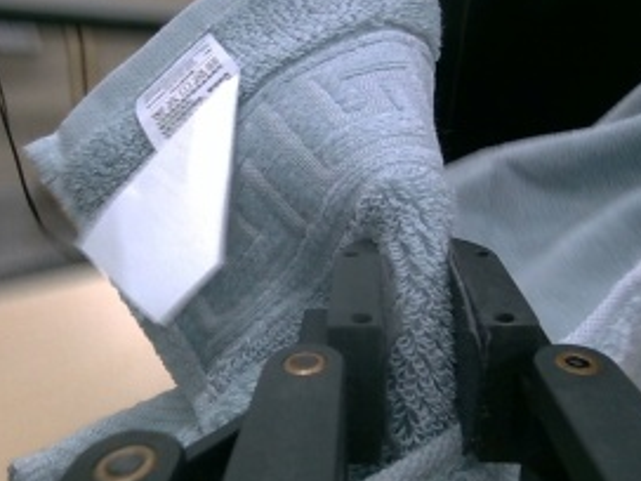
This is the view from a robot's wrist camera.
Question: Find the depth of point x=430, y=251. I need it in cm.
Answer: 10.7 cm

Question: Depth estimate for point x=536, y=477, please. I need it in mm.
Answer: 71 mm

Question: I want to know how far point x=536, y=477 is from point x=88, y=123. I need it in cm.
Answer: 16.7 cm

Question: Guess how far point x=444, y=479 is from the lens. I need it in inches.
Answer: 3.5 in

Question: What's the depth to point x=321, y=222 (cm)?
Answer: 13.3 cm

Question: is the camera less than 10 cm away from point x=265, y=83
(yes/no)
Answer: No

